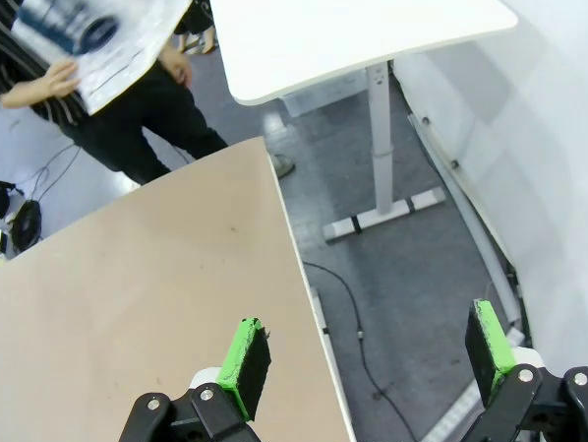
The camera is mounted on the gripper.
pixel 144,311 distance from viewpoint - 45cm.
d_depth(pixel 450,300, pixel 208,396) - 113cm.
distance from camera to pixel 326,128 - 165cm.
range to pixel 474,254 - 127cm.
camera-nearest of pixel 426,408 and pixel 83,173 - Pixel 426,408.
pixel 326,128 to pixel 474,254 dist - 88cm.
